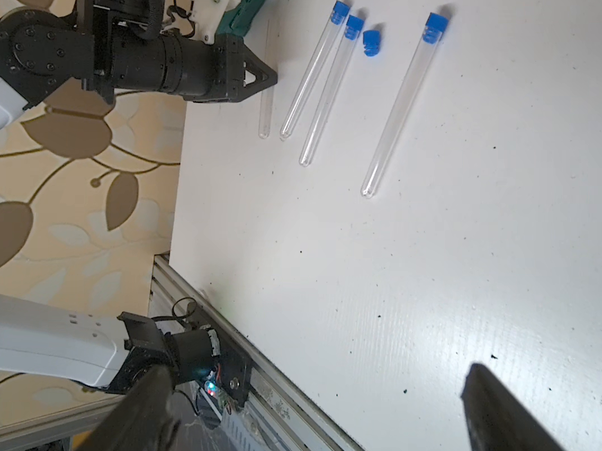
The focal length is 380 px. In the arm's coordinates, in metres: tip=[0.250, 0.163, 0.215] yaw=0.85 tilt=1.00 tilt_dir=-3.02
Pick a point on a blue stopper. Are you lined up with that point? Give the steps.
Blue stopper: pixel (373, 37)
Spot straight below the gripper: (572, 297)
Error right in the image ≈ -0.145 m
Error up in the image ≈ 0.207 m
Image right, in the arm's axes = (cos(yaw), sin(yaw)) = (cos(0.85), sin(0.85)) = (0.660, 0.751)
Image up, in the arm's axes = (-sin(yaw), cos(yaw)) = (-0.751, 0.660)
Move = error right * image right + error up * image up = -0.145 * (0.660, 0.751) + 0.207 * (-0.751, 0.660) = (-0.251, 0.028) m
Target = tip + move = (0.250, 0.163) + (-0.251, 0.028) = (-0.001, 0.191) m
Length of the move = sqrt((-0.251)^2 + 0.028^2) = 0.253 m
Lined up (within 0.02 m)? 0.253 >= 0.02, so no
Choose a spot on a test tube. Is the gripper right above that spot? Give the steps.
Test tube: pixel (436, 23)
Spot straight below the gripper: (572, 297)
Error right in the image ≈ -0.077 m
Error up in the image ≈ 0.192 m
Image right, in the arm's axes = (cos(yaw), sin(yaw)) = (cos(0.85), sin(0.85)) = (0.660, 0.751)
Image up, in the arm's axes = (-sin(yaw), cos(yaw)) = (-0.751, 0.660)
Move = error right * image right + error up * image up = -0.077 * (0.660, 0.751) + 0.192 * (-0.751, 0.660) = (-0.195, 0.069) m
Target = tip + move = (0.250, 0.163) + (-0.195, 0.069) = (0.055, 0.232) m
Length of the move = sqrt((-0.195)^2 + 0.069^2) = 0.207 m
Lined up (within 0.02 m)? 0.207 >= 0.02, so no
